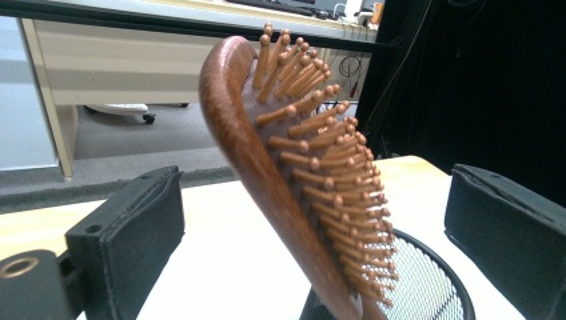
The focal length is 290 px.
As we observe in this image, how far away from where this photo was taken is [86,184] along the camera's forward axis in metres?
1.189

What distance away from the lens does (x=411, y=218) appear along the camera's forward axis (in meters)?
0.378

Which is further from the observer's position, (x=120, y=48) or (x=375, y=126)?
(x=375, y=126)

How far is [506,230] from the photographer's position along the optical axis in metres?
0.072

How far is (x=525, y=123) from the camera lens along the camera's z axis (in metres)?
1.065

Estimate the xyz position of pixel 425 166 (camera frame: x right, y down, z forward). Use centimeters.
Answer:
(27.2, 1.2, 55.6)

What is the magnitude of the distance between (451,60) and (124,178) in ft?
5.055

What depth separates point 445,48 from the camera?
4.136 ft

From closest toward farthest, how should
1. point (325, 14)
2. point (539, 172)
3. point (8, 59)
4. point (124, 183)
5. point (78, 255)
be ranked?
point (78, 255) → point (8, 59) → point (539, 172) → point (124, 183) → point (325, 14)

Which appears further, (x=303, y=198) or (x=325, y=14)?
(x=325, y=14)

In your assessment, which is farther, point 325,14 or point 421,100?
point 325,14

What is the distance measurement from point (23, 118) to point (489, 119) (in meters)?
1.778

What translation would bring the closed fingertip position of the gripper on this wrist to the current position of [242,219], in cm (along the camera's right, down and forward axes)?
(-5.6, 5.9, 20.9)

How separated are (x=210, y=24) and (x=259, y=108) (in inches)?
35.79

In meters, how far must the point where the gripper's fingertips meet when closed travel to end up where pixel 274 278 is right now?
0.183

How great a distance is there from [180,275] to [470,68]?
1398 millimetres

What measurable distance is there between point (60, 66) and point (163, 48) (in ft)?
1.163

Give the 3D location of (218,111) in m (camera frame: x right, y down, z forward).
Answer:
(-0.016, -0.012, 0.070)

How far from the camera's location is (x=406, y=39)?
1217 mm

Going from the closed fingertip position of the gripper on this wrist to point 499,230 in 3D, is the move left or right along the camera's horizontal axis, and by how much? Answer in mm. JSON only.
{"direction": "right", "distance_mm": 46}

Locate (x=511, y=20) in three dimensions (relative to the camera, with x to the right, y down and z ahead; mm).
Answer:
(838, -513, 1056)

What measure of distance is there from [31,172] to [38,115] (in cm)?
30.4

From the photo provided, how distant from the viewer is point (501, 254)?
7.4 centimetres

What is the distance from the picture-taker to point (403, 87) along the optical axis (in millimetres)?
1314

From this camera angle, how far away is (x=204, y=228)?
302 millimetres

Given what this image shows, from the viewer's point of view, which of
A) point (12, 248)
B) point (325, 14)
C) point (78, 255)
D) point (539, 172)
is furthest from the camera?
point (325, 14)

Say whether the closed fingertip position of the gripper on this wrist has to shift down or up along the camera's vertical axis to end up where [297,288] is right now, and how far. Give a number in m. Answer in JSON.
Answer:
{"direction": "down", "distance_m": 0.108}
